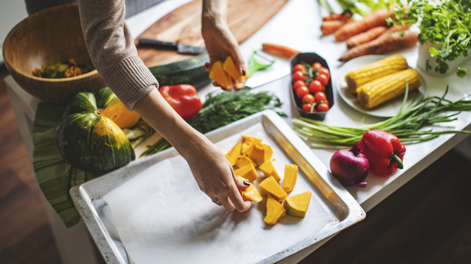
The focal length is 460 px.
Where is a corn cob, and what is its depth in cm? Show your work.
Location: (374, 71)
Opposite edges: (346, 82), (405, 59)
Size in pixels = sqrt((405 - 346)**2 + (82 - 59)**2) = 63 px
Actual size ~ 16.9 cm
Depth = focal length * actual size / size in pixels = 460 * 16.9 / 63 = 123.4 cm
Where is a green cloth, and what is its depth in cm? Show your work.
Location: (56, 164)
Opposite edges: (52, 207), (64, 105)
Size in pixels = sqrt((64 - 52)**2 + (207 - 105)**2) = 103 px
Actual size ~ 23.5 cm
Depth = focal length * actual size / size in pixels = 460 * 23.5 / 103 = 105.0 cm
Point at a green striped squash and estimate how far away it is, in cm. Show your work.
Location: (92, 134)
Opposite edges: (76, 94), (107, 171)
Size in pixels = sqrt((107 - 76)**2 + (171 - 94)**2) = 83 px
Actual size ~ 18.2 cm
Depth = focal length * actual size / size in pixels = 460 * 18.2 / 83 = 100.9 cm
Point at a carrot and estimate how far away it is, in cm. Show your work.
Location: (383, 44)
Opposite edges: (339, 59), (418, 35)
Size in pixels = sqrt((418 - 339)**2 + (59 - 35)**2) = 83 px
Actual size ~ 24.2 cm
Depth = focal length * actual size / size in pixels = 460 * 24.2 / 83 = 134.1 cm
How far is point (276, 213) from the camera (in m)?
0.952
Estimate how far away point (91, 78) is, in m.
1.088
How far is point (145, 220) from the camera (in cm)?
95.7
